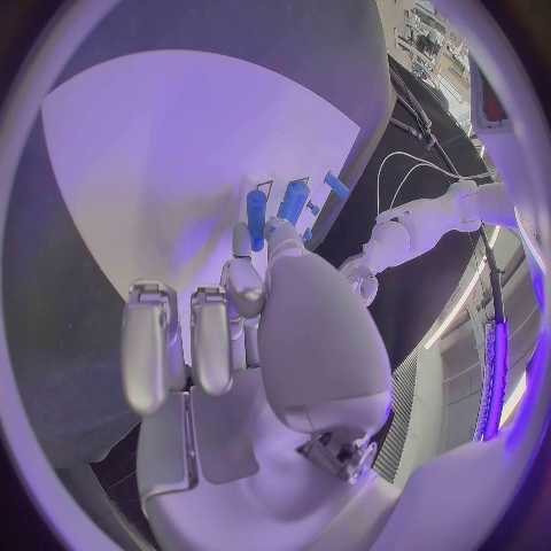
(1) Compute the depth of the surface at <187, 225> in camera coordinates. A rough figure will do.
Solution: 10 centimetres.
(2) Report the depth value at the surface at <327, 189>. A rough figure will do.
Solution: It's roughly 30 centimetres from the lens.
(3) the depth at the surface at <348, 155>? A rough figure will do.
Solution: It's 28 centimetres away.
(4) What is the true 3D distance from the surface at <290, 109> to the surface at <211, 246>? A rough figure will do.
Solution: The distance is about 12 centimetres.
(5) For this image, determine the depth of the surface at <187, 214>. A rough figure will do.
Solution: It's 10 centimetres away.
